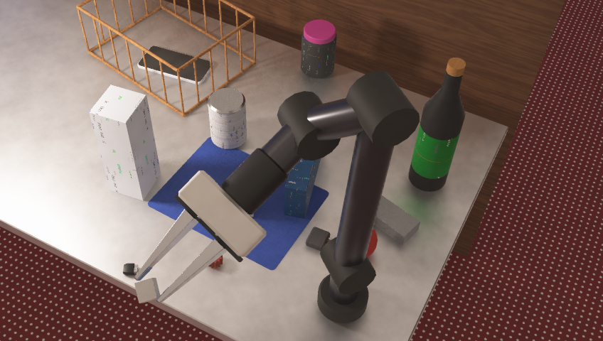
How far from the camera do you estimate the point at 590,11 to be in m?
2.937

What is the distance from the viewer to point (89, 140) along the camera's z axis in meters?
1.469

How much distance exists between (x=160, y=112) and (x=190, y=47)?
0.222 m

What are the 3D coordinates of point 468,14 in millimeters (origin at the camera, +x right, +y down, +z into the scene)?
(365, -340, 1550)

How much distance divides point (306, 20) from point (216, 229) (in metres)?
0.955

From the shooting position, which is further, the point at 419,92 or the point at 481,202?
the point at 481,202

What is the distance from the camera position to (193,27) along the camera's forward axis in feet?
5.616

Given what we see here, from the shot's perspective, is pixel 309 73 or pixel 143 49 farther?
pixel 309 73

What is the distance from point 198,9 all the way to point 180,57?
0.366 m

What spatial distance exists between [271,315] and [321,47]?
0.613 metres

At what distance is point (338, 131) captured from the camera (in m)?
0.927

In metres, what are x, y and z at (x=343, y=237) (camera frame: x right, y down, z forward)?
(0.062, 0.101, 1.068)

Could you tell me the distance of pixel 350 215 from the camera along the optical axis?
1.024 m

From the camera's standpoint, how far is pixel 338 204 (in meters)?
1.383

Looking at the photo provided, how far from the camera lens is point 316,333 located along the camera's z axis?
3.945 ft

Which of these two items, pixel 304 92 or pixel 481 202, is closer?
pixel 304 92

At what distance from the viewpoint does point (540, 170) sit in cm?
236.4
